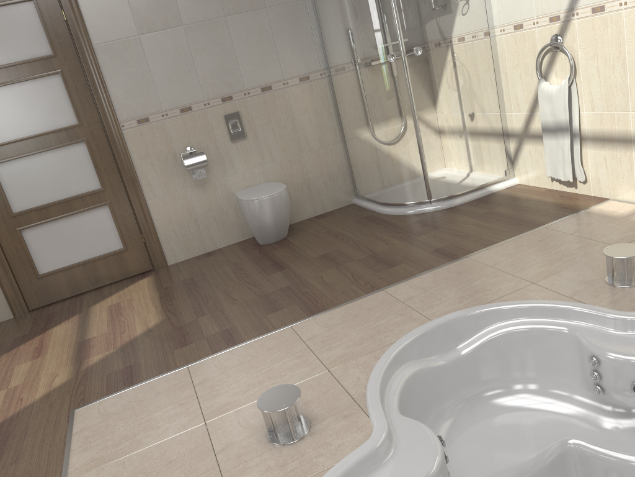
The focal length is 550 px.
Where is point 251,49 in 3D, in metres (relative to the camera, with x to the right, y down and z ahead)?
(-0.47, -1.35, 3.94)

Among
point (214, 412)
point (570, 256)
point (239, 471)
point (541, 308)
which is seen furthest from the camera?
point (570, 256)

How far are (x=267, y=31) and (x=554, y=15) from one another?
1.91 meters

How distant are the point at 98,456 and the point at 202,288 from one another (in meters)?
1.51

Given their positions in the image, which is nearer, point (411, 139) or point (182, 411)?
point (182, 411)

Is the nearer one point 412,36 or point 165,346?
point 165,346

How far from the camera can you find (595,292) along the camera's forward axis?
87.5 inches

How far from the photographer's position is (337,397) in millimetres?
1962

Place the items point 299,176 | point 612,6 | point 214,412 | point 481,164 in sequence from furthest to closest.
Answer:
1. point 299,176
2. point 481,164
3. point 612,6
4. point 214,412

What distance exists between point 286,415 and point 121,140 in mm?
2639

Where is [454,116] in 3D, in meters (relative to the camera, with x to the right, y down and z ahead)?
(0.91, -0.80, 3.63)

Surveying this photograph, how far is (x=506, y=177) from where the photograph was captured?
3.87 metres

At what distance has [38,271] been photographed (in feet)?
12.4

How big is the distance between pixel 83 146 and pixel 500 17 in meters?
2.87

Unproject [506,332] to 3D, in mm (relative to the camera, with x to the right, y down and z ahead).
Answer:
(767, 381, 2232)

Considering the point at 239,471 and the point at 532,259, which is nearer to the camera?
the point at 239,471

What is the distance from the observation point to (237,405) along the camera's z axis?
81.3 inches

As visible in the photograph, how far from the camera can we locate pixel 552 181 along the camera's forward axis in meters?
3.56

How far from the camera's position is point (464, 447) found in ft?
7.00

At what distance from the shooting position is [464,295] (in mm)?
2465

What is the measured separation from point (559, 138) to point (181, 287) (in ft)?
8.19

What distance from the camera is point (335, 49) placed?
391 cm

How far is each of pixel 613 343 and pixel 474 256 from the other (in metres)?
0.97
